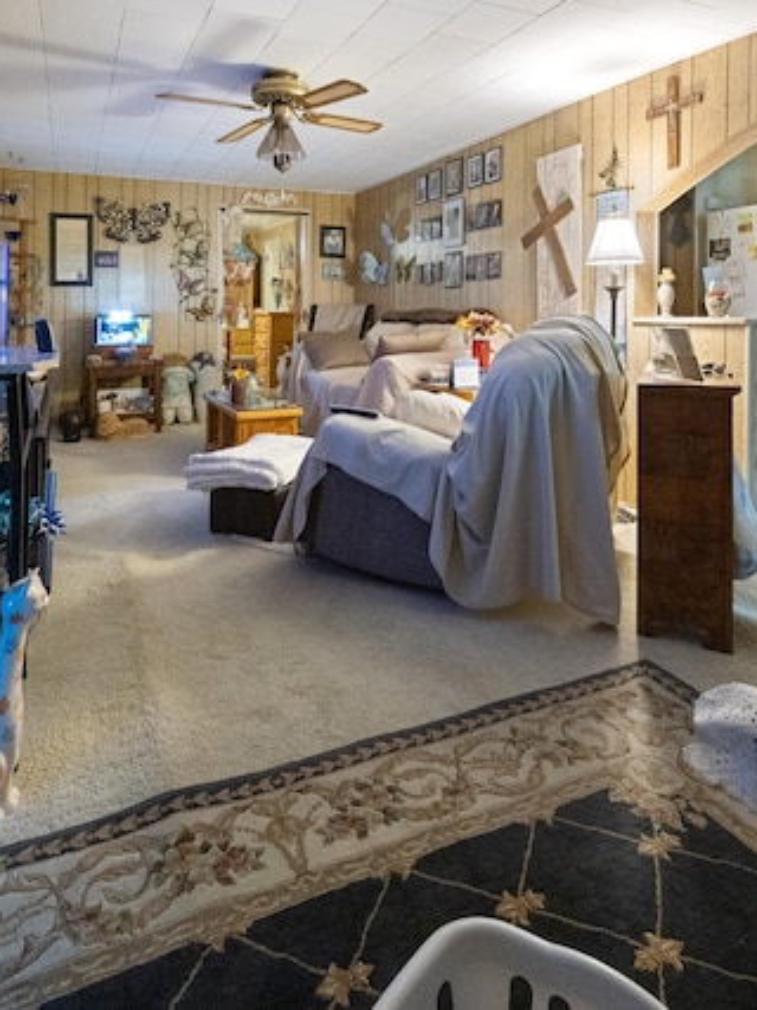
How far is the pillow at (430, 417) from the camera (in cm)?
373.8
